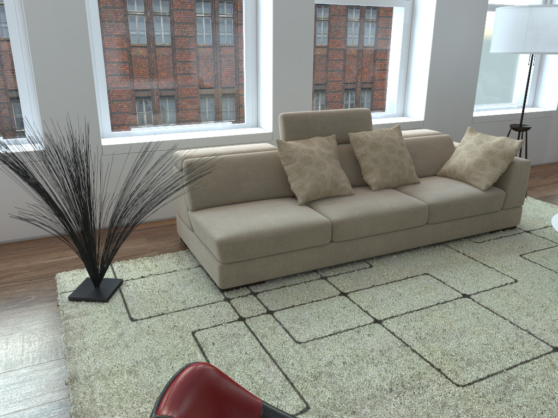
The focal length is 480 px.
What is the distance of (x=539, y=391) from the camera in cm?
208

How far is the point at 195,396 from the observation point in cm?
120

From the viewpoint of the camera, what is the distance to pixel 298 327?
253cm

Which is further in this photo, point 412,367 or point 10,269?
point 10,269

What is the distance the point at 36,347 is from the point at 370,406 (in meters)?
1.62

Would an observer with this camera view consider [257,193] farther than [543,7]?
No

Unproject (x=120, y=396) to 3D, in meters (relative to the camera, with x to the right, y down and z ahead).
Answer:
(-0.67, 0.79, 2.03)

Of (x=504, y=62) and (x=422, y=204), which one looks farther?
(x=504, y=62)

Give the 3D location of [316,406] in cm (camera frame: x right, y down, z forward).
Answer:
(16, 81, 198)

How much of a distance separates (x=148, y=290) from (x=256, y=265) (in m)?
0.67

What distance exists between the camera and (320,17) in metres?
4.54

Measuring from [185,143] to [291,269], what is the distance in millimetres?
1582

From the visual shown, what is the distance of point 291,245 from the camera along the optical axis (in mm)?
2954

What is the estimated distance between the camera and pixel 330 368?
222 centimetres

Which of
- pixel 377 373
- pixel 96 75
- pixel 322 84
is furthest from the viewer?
pixel 322 84

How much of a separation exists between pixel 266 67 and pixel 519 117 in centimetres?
325

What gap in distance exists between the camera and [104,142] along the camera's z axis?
3818mm

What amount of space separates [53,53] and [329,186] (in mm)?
2146

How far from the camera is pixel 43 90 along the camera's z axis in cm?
343

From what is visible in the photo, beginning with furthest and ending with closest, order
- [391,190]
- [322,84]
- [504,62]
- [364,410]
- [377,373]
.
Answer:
[504,62] → [322,84] → [391,190] → [377,373] → [364,410]

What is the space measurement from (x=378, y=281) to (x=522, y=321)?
2.70 feet

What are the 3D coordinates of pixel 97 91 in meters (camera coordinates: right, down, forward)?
(-1.46, -0.95, 3.89)

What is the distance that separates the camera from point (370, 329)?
2.53 meters
